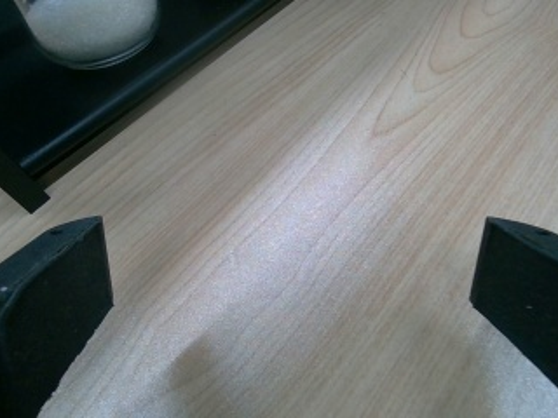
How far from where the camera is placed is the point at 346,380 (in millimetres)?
101

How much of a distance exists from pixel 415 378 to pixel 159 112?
0.493ft

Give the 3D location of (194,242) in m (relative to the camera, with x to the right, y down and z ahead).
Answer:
(-0.030, 0.012, 0.132)

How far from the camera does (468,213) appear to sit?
0.127 metres

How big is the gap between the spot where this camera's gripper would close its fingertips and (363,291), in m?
0.029

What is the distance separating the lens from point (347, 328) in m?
0.109

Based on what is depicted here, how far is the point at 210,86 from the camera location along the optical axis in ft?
0.604

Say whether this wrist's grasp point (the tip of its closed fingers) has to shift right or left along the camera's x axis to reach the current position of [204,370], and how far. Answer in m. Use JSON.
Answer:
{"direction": "left", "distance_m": 0.022}

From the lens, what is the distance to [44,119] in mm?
164

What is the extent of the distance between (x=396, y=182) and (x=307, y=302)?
2.15 inches

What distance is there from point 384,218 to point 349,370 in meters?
0.051

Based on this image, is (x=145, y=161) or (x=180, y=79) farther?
(x=180, y=79)

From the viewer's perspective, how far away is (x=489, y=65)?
167 millimetres

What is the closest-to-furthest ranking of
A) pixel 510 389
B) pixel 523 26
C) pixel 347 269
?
pixel 510 389 → pixel 347 269 → pixel 523 26

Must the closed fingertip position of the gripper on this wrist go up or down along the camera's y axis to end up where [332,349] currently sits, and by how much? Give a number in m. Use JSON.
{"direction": "down", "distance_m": 0.031}

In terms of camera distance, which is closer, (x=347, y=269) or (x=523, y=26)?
(x=347, y=269)

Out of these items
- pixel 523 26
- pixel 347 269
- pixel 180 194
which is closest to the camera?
pixel 347 269

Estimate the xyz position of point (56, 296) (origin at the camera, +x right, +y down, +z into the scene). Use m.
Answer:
(-0.043, 0.017, 0.069)

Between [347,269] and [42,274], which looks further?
[347,269]

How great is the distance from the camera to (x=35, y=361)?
6.3 centimetres

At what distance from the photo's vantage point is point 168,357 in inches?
4.30

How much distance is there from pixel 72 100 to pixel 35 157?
3.9cm

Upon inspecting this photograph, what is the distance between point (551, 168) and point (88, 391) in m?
0.164

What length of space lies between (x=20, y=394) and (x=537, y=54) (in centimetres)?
20.9

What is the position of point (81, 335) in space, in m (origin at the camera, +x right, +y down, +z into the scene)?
(-0.042, 0.027, 0.078)

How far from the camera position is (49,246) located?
0.073 m

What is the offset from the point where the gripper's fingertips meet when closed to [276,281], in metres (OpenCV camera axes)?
(-0.002, 0.015, 0.006)
